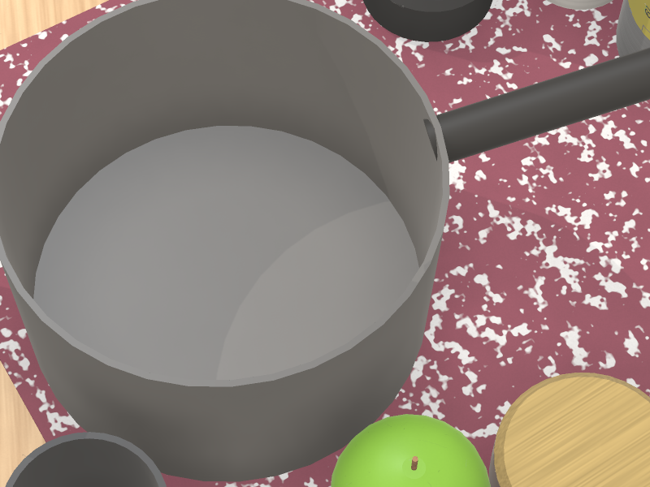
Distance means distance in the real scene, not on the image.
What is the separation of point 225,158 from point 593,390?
0.734ft

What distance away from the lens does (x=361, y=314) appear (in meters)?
0.90

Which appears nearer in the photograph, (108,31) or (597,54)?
(108,31)

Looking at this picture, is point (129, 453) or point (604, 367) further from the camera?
point (604, 367)

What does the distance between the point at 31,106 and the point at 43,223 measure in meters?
0.08

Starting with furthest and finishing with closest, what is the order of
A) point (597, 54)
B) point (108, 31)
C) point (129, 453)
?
point (597, 54)
point (108, 31)
point (129, 453)

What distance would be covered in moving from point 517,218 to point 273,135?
13.0 centimetres

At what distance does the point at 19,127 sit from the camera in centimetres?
83.9

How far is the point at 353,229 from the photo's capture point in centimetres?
92.6

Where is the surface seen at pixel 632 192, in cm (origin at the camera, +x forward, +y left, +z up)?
(94.2, -15.4, 2.5)

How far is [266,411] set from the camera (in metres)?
0.80

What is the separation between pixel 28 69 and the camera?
0.97 metres

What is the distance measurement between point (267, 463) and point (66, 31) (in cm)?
27.3

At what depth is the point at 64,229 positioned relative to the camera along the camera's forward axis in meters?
0.93

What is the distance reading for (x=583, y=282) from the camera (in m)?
0.92

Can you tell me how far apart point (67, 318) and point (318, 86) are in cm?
16.4

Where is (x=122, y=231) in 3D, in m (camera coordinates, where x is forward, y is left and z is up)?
(0.924, 0.100, 0.006)

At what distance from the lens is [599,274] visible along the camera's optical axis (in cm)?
92.0

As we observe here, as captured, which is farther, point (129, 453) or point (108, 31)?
point (108, 31)

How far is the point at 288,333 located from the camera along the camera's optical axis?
2.949 feet

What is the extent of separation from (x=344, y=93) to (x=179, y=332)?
5.46 inches

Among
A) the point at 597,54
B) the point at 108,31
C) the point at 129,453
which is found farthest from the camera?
the point at 597,54

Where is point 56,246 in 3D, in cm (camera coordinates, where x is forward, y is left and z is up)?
(92.0, 13.1, -0.1)
